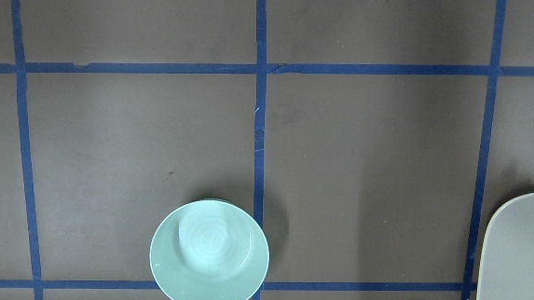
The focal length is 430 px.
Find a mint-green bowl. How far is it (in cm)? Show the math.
Position in the image: (210, 248)
Endpoints: (150, 255), (268, 255)
Size in the image = 268 - 150 = 118 px
Physical size ≈ 12.1 cm
Depth = focal length * physical size / size in the image = 430 * 12.1 / 118 = 44.1 cm
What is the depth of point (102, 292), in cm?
48.7
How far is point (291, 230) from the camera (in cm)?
47.3
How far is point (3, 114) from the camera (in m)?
0.449
